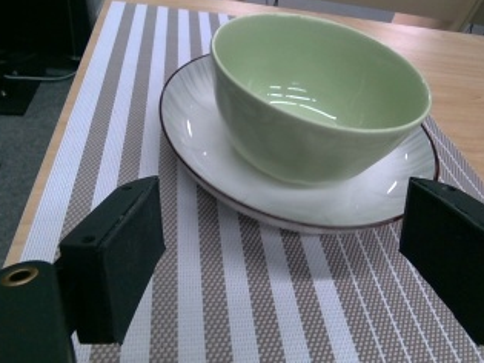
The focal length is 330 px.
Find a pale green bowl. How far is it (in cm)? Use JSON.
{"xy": [321, 97], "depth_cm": 24.1}
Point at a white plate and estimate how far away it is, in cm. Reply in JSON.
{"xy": [348, 205], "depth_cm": 20.2}
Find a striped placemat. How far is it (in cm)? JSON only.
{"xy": [266, 294], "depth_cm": 16.1}
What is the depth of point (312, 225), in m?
0.154
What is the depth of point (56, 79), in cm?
124.9
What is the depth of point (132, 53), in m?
0.291
